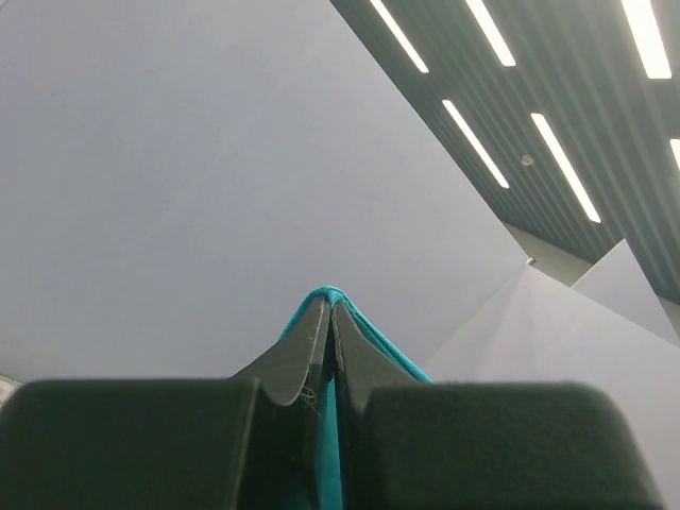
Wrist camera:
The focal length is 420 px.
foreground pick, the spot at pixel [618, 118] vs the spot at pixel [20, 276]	The spot at pixel [20, 276]
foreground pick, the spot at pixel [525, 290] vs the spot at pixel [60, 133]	The spot at pixel [60, 133]
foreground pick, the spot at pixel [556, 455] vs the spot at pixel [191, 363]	The spot at pixel [556, 455]
